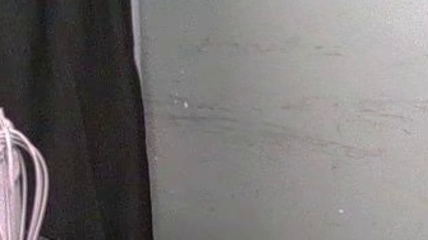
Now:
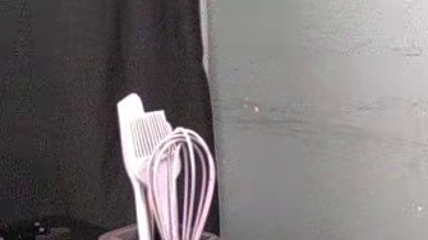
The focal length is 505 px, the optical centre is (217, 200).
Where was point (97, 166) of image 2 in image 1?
hidden
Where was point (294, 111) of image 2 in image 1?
[222, 109]
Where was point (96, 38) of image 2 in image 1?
[17, 28]
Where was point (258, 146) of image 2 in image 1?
[189, 143]
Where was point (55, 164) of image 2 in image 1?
out of view
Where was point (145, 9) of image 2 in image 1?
out of view
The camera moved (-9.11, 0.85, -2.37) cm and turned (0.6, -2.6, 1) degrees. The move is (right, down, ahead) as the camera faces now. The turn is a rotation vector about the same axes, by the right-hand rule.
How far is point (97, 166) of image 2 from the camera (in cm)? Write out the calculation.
Match in image 1: hidden, so can't triangulate
Depth ≈ 96.9 cm
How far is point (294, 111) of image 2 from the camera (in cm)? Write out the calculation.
Match in image 1: (222, 109)
Lens distortion: small
Without the rotation = (222, 109) rotated by (-0.6, 2.6, -1) degrees = (243, 114)
Disparity in x = 243 - 294 = -51 px
Pixels from centre = 243 - 217 = 26 px
Depth = (focal length × move right - pixels from centre × move ahead) / disparity = (505 × (-9.11) - 26 × (-2.37)) / (-51) = (-4600.55 - (-61.62)) / (-51) = -4538.93 / (-51) = 89.0 cm
